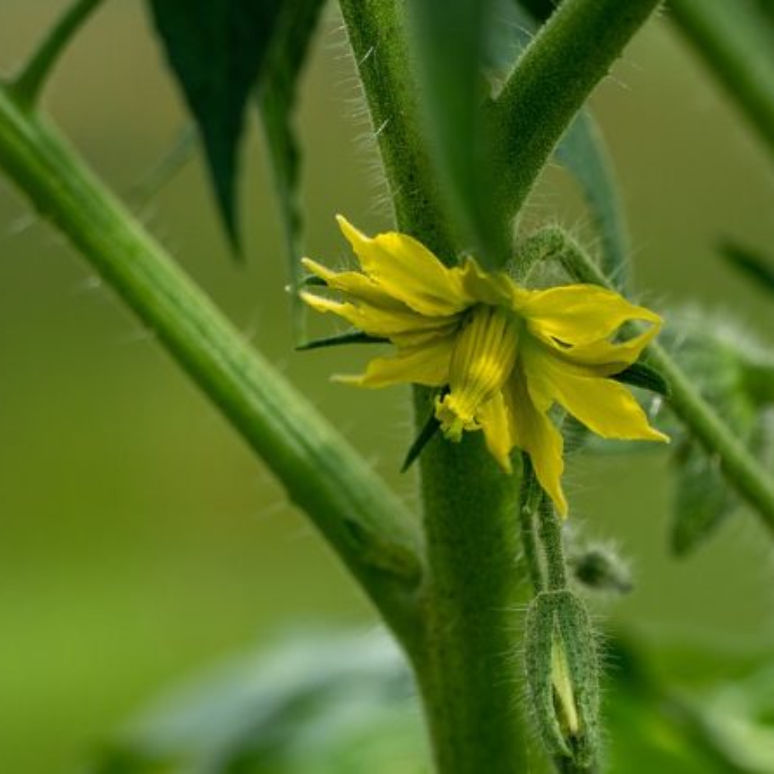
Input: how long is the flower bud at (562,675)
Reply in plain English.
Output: Somewhere around 1.2 cm.
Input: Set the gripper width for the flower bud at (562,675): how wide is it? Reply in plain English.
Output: Around 0.5 cm, I'd say.
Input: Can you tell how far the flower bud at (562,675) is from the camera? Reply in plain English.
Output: 16.7 cm from the camera.
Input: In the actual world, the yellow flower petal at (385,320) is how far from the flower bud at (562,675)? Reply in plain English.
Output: About 2.7 cm.
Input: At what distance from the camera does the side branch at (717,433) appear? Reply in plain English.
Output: Maybe 18.9 cm.
